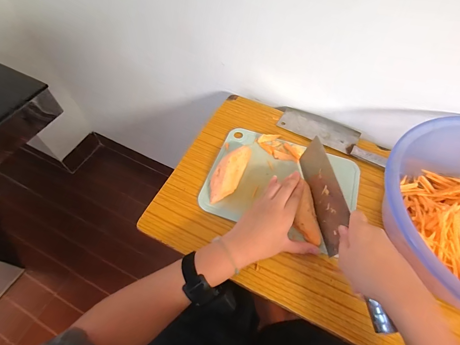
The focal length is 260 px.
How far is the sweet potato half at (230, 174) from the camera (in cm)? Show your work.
Opposite edges: (240, 146), (214, 203)
Real span ≈ 12.5 cm
Span in pixels = √((240 - 214)² + (203 - 146)²) = 63 px
Distance = focal length × real span / span in pixels = 260 × 12.5 / 63 = 51.6 cm
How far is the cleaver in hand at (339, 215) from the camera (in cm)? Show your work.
Opposite edges: (306, 149), (378, 333)
Real span ≈ 32.9 cm
Span in pixels = √((378 - 306)² + (333 - 149)²) = 198 px
Distance = focal length × real span / span in pixels = 260 × 32.9 / 198 = 43.2 cm
